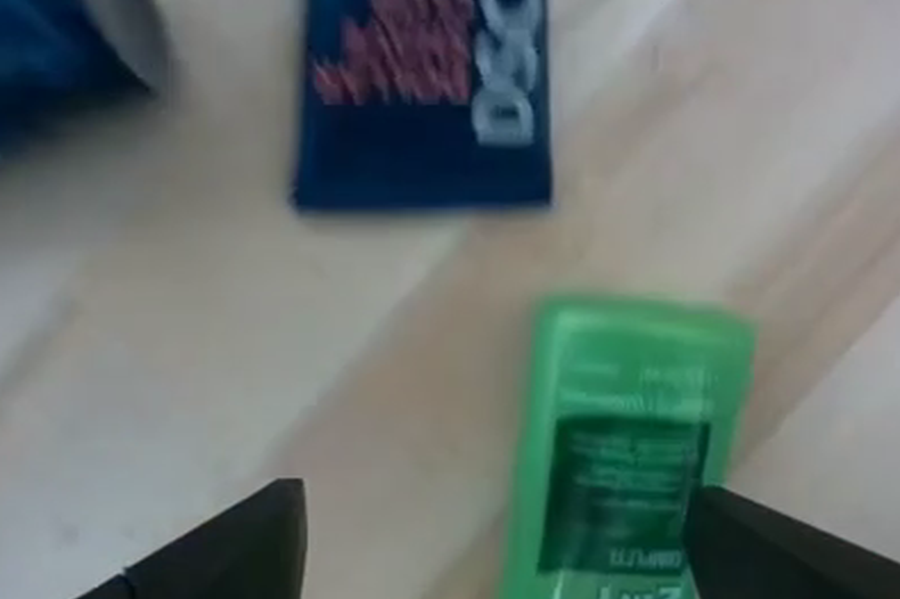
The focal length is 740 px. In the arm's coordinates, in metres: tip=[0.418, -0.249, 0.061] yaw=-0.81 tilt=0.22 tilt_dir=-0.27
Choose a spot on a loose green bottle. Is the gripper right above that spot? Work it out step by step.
Loose green bottle: pixel (607, 511)
Where the gripper would land: (443, 433)
Error right in the image ~ 0.024 m
Error up in the image ~ -0.008 m
Image right, in the arm's axes = (cos(yaw), sin(yaw)) = (cos(-0.81), sin(-0.81)) = (0.689, -0.724)
Image up, in the arm's axes = (-sin(yaw), cos(yaw)) = (0.724, 0.689)
Move = error right * image right + error up * image up = 0.024 * (0.689, -0.724) + (-0.008) * (0.724, 0.689) = (0.011, -0.023) m
Goal = tip + move = (0.418, -0.249) + (0.011, -0.023) = (0.429, -0.272) m
Length of the move = sqrt(0.011**2 + (-0.023)**2) = 0.025 m
Lined up (within 0.02 m)? 0.025 >= 0.02, so no
